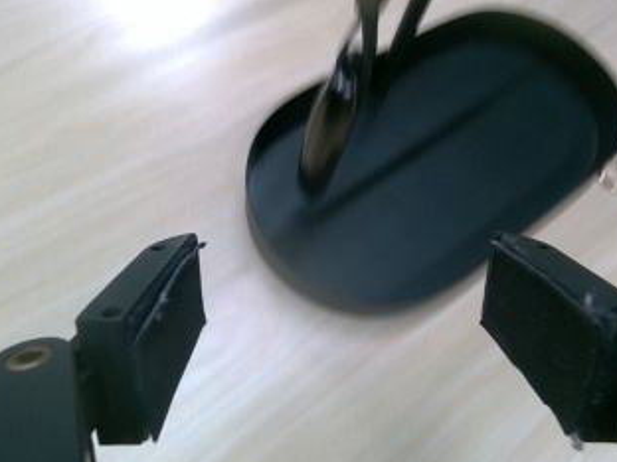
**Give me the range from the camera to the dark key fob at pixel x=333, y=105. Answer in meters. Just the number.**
0.18

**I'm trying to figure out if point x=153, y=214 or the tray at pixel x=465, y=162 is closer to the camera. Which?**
point x=153, y=214

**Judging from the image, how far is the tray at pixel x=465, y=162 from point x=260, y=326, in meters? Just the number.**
0.18

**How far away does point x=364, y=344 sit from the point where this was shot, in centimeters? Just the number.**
24

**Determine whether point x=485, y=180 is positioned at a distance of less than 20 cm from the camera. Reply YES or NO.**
NO.

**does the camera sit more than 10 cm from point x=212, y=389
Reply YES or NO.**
YES.

